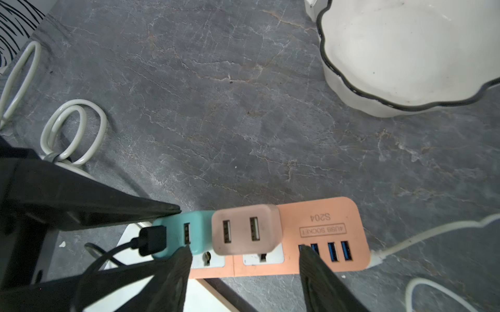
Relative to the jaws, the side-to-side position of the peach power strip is 0.060 metres to the right.
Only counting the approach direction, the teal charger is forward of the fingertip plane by 0.021 metres.
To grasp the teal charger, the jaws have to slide left.
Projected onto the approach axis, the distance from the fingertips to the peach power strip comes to 0.040 metres.
